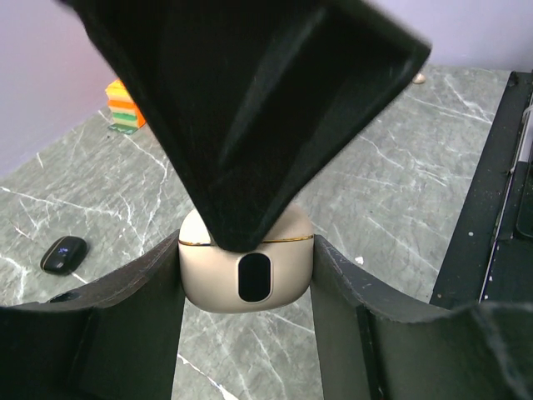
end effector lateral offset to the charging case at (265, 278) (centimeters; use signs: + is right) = 0.6
